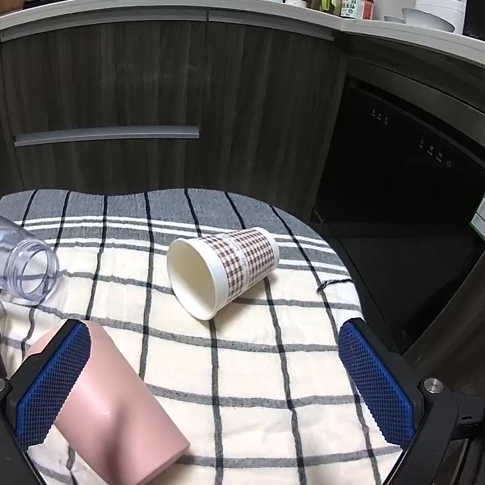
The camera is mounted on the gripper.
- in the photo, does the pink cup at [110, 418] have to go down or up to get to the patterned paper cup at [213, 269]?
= up
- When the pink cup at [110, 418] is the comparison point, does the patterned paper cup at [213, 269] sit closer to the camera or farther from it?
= farther
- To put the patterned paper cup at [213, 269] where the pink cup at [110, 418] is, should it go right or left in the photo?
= left
